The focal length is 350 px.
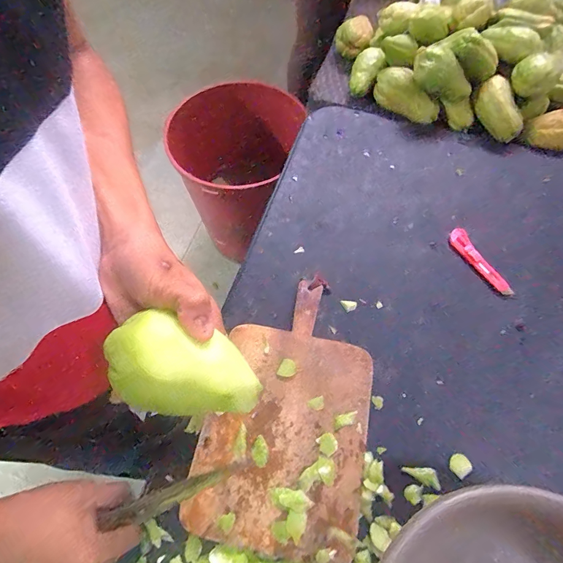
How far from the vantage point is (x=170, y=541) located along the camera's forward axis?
478mm

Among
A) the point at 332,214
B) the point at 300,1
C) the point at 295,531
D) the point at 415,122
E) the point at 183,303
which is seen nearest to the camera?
the point at 183,303

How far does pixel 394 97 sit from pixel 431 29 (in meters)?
0.143

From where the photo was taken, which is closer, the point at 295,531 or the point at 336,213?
the point at 295,531

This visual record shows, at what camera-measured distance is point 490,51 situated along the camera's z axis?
0.712 meters

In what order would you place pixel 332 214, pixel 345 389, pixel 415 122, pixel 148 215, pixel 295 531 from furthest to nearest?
pixel 415 122
pixel 332 214
pixel 345 389
pixel 295 531
pixel 148 215

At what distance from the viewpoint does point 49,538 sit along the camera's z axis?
280mm

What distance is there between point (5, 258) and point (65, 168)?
7.4 cm

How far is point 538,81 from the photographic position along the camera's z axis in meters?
0.698

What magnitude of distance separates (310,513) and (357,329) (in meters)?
0.280

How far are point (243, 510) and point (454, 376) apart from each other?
38.1 centimetres

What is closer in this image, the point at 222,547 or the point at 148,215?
the point at 148,215

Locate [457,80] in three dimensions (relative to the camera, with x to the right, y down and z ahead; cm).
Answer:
(36.8, -42.0, 73.9)

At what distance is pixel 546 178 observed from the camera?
70.0 cm

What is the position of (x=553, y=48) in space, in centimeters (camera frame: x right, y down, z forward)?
(59.7, -51.2, 77.6)

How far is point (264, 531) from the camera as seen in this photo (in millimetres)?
464

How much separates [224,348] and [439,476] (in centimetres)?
43.8

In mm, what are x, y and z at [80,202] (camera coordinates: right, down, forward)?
(-152, -59, 266)

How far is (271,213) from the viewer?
697 millimetres

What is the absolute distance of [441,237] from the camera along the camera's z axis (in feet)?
2.198

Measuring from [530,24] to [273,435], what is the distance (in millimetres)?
988

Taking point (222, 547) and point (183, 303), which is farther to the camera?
point (222, 547)

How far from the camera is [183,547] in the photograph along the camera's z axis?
48.1 centimetres
